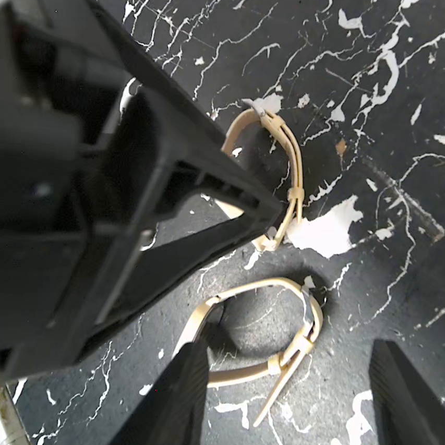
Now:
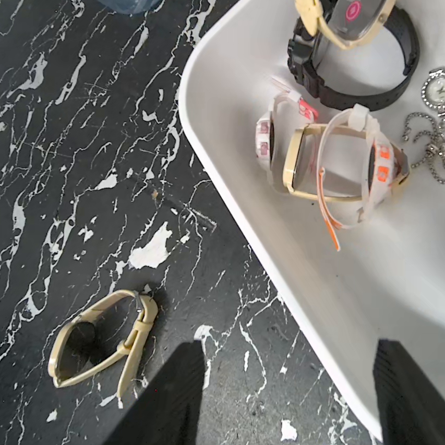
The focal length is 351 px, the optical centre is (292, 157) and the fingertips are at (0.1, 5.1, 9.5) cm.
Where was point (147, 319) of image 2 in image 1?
[314, 336]
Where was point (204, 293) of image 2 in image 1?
[404, 328]
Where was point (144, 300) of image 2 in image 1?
[313, 307]
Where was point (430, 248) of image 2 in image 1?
out of view
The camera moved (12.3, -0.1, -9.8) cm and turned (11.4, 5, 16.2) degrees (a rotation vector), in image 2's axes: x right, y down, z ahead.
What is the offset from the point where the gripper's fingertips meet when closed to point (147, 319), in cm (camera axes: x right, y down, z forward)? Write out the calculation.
Same point in image 1: (314, 336)
Lens distortion: small
With the camera's turn undone = (314, 336) rotated by (-11.4, -5, -16.2) degrees = (350, 421)
Disparity in x = 350 - 147 = 203 px
Pixels from centre = 350 - 292 = 58 px
Depth = (focal length · move right - pixels from centre · move ahead) / disparity = (351 · 12.3 - 58 · (-9.8)) / 203 = (4317.3 - (-568.4)) / 203 = 4885.7 / 203 = 24.1 cm
Right of the camera ≈ -9.9 cm
Down from the camera ≈ 10.3 cm
From the fingertips = (right, down, depth) - fingertips = (-9.9, 10.3, 24.1) - (0.1, 5.1, 9.5) = (-10.0, 5.2, 14.6) cm
Would the fingertips close on that exact spot? no
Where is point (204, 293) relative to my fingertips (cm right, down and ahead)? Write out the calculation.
Same point in image 1: (404, 328)
Lens distortion: small
With the camera's turn undone = (404, 328) rotated by (-11.4, -5, -16.2) degrees = (439, 377)
Disparity in x = 439 - 204 = 235 px
Pixels from centre = 439 - 292 = 147 px
Depth = (focal length · move right - pixels from centre · move ahead) / disparity = (351 · 12.3 - 147 · (-9.8)) / 235 = (4317.3 - (-1440.6)) / 235 = 5757.9 / 235 = 24.5 cm
Right of the camera ≈ -6.1 cm
Down from the camera ≈ 8.8 cm
From the fingertips = (right, down, depth) - fingertips = (-6.1, 8.8, 24.5) - (0.1, 5.1, 9.5) = (-6.2, 3.7, 15.0) cm
Would the fingertips close on that exact spot? no
